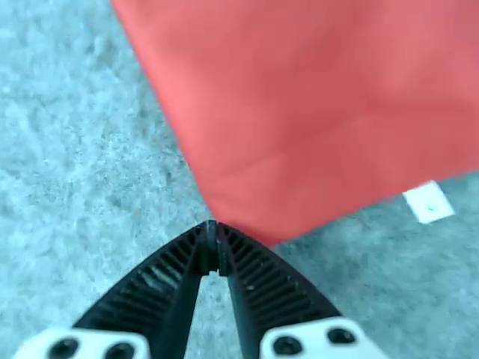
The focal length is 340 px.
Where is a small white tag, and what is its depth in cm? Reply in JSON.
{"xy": [428, 203], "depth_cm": 16.6}
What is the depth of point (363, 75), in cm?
15.1
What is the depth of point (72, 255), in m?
0.156
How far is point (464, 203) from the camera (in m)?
0.168
